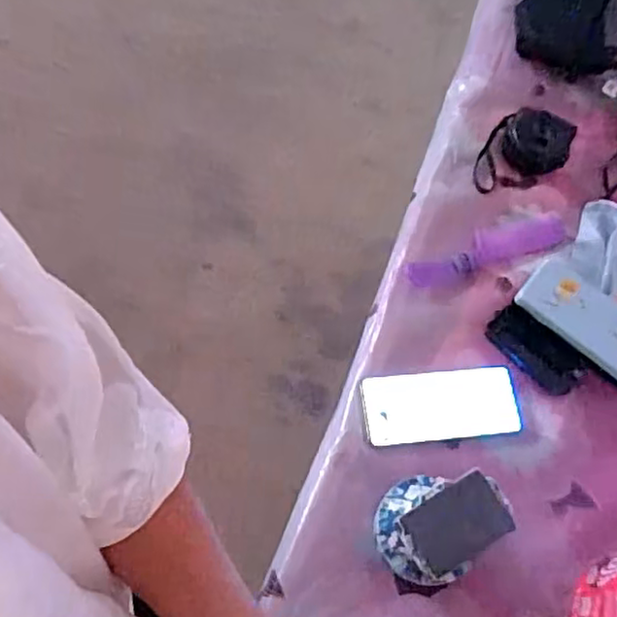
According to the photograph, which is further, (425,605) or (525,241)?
(525,241)

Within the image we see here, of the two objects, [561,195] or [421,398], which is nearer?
[421,398]

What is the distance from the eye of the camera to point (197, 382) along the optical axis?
1.66 meters

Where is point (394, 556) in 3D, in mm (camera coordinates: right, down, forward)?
(80, 232, 613)

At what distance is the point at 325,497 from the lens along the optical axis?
0.67 metres

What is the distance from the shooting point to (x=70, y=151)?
6.286ft

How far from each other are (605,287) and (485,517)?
13.59 inches

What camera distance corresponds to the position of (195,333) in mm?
1682

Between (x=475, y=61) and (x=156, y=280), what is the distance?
100.7 centimetres

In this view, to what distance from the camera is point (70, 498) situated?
0.34 meters

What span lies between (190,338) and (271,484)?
413 millimetres

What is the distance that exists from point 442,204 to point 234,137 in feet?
3.79

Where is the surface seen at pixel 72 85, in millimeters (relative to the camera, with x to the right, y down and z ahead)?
(-658, -615, 1944)

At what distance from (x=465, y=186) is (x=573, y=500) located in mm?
401

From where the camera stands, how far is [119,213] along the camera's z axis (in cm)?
180.9

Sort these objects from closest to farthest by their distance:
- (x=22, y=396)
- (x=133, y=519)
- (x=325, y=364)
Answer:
(x=22, y=396) < (x=133, y=519) < (x=325, y=364)

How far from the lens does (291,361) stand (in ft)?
5.43

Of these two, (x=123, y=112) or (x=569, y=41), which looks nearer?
(x=569, y=41)

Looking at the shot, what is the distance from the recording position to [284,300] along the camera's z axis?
168.6 centimetres

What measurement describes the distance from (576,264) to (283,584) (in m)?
0.48

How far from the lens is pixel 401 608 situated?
0.63m

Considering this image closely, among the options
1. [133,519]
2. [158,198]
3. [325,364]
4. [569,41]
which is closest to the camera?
[133,519]

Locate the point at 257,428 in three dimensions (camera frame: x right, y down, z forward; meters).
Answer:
(-0.122, 0.294, 1.612)
